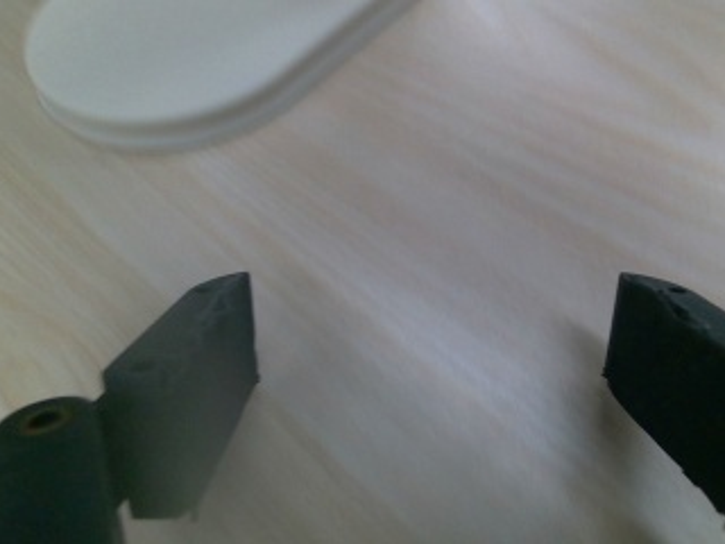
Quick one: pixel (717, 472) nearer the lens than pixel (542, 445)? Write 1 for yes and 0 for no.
1
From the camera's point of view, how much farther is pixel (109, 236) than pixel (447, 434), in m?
Behind pixel (447, 434), at a greater camera distance, sits pixel (109, 236), by 0.032 m.
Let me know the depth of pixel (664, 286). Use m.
Relative to the camera, pixel (664, 286) sits at a depth of 0.079 m.
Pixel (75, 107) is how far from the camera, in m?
Looking through the camera, pixel (75, 107) is about 0.149 m away.
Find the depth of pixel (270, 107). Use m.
From the lens, pixel (270, 107) is about 0.152 m away.
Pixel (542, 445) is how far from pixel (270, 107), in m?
The actual distance between pixel (270, 107) and pixel (542, 445) is close to 0.120 m.
